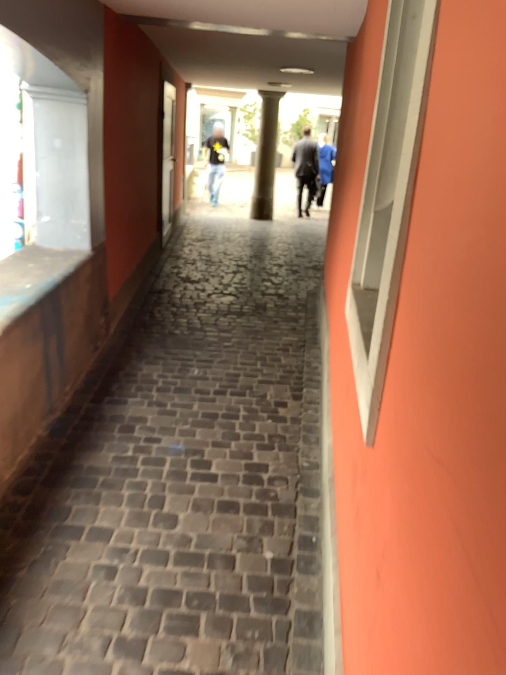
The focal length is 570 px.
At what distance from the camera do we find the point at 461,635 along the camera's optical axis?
521 millimetres

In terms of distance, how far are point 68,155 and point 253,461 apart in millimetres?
1999

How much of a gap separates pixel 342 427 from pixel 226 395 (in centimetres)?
130

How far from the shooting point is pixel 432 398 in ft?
2.29

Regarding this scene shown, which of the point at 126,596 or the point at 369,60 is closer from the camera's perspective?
the point at 126,596

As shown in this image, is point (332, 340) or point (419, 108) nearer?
point (419, 108)

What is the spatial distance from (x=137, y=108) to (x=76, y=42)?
178 centimetres

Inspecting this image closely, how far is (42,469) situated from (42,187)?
5.42ft

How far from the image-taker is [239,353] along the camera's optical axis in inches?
146

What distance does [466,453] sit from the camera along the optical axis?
547mm

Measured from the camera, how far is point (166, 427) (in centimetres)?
271

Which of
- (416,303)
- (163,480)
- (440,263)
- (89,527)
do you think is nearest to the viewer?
(440,263)

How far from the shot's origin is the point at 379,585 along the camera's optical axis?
0.93 meters

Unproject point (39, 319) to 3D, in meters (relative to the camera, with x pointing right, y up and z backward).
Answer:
(-0.90, 0.05, -2.40)

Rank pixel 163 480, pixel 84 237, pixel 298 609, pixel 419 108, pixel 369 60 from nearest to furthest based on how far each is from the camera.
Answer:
pixel 419 108 < pixel 298 609 < pixel 163 480 < pixel 369 60 < pixel 84 237

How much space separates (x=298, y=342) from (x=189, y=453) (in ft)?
5.49

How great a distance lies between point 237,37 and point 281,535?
3.92m

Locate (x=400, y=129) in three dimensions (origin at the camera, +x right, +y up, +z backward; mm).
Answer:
(383, 518, -1460)

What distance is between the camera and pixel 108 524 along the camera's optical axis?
78.7 inches

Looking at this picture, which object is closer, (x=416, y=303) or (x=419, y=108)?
(x=416, y=303)

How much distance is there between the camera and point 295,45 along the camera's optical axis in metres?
4.53

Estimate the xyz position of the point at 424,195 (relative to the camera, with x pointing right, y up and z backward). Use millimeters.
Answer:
(264, 207, -869)

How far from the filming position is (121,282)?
430 centimetres
